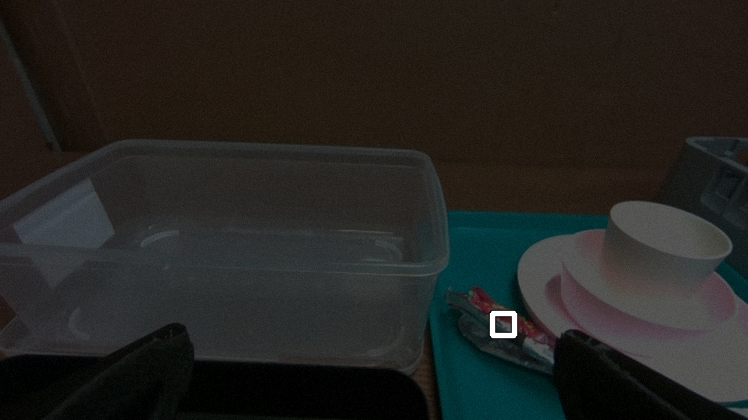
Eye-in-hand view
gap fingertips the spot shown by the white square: 21.2 cm.
